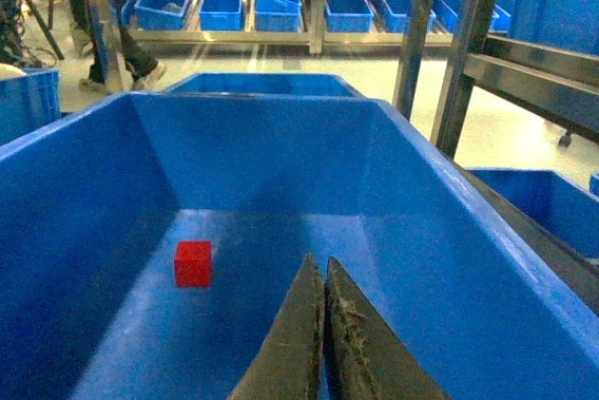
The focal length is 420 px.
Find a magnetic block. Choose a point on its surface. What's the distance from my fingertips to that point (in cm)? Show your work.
Where the fingertips would meet: at (319, 269), depth ≈ 10.1 cm
Magnetic block: at (193, 263), depth ≈ 43.5 cm
Forward = object depth - fingertip depth = 43.5 - 10.1 = 33.4 cm
Right of the fingertips ≈ -10.1 cm
Down from the fingertips ≈ 6.9 cm
Straight-line distance = sqrt(forward^2 + right^2 + down^2) = sqrt(33.4^2 + (-10.1)^2 + 6.9^2) = 35.6 cm
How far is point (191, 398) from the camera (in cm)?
32.7
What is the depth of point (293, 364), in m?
0.067
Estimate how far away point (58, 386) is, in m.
0.329
